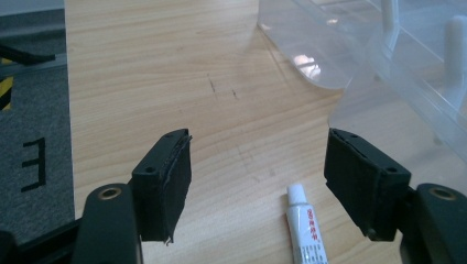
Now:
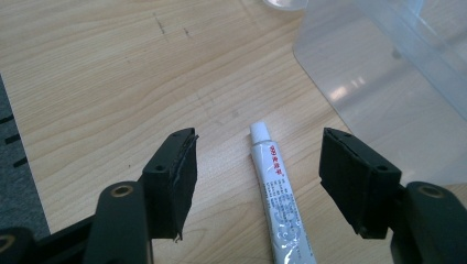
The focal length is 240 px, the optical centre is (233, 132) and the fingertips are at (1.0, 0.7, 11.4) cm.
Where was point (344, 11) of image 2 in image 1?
[382, 96]
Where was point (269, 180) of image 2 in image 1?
[305, 244]
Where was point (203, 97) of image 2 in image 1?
[243, 153]
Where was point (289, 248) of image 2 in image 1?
out of view
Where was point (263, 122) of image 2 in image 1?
[301, 185]
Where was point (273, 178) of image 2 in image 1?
[309, 243]
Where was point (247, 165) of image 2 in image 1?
[280, 225]
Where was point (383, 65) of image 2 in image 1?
[416, 145]
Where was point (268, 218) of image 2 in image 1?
out of view
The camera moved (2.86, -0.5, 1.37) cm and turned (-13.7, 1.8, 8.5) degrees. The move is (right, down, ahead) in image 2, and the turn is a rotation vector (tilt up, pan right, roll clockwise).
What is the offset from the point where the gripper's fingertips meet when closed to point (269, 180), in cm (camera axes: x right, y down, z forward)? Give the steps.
Same point in image 1: (305, 244)
Lens distortion: small
With the camera's turn undone = (305, 244) rotated by (13.7, -1.8, -8.5) degrees = (302, 169)
Parallax in x = 302 − 269 = 33 px
Pixels from centre = 302 − 233 = 69 px
Depth = (focal length × move right − pixels from centre × move ahead) ÷ parallax = (240 × 2.86 − 69 × 1.37) ÷ 33 = (686.4 − 94.53) ÷ 33 = 591.87 ÷ 33 = 17.9 cm
Right of the camera = (x − centre x) × depth ÷ focal length = (269 − 233) × 17.9 ÷ 240 = 2.7 cm
Down from the camera = (y − centre y) × depth ÷ focal length = (180 − 132) × 17.9 ÷ 240 = 3.6 cm
Offset = (right, down, depth) − fingertips = (2.7, 3.6, 17.9) − (1.0, 0.7, 11.4) = (1.7, 2.9, 6.5) cm
Is that point where the fingertips would close? no
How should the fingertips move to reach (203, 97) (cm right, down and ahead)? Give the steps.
Same point in image 1: (243, 153)
Lens distortion: small
With the camera's turn undone = (243, 153) rotated by (13.7, -1.8, -8.5) degrees = (234, 94)
Parallax in x = 234 − 203 = 31 px
Pixels from centre = 234 − 233 = 1 px
Depth = (focal length × move right − pixels from centre × move ahead) ÷ parallax = (240 × 2.86 − 1 × 1.37) ÷ 31 = (686.4 − 1.37) ÷ 31 = 685.03 ÷ 31 = 22.1 cm
Right of the camera = (x − centre x) × depth ÷ focal length = (203 − 233) × 22.1 ÷ 240 = -2.8 cm
Down from the camera = (y − centre y) × depth ÷ focal length = (97 − 132) × 22.1 ÷ 240 = -3.2 cm
Offset = (right, down, depth) − fingertips = (-2.8, -3.2, 22.1) − (1.0, 0.7, 11.4) = (-3.8, -3.9, 10.7) cm
Is that point where the fingertips would close? no
